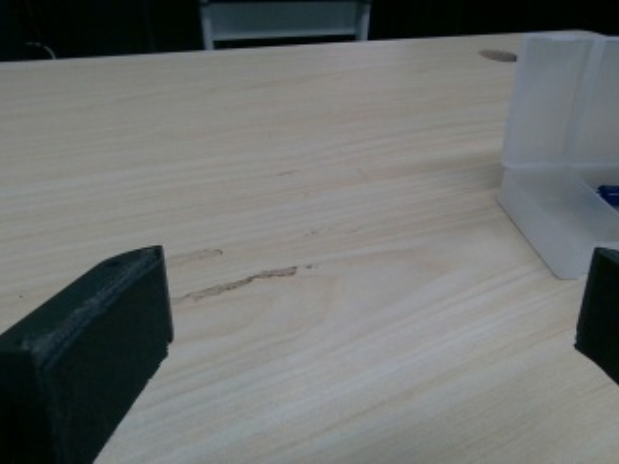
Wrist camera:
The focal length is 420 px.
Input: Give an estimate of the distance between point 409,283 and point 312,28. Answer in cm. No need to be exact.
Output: 128 cm
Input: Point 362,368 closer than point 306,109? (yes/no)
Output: yes
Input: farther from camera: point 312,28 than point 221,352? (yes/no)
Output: yes
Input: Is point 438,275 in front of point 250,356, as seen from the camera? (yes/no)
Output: no
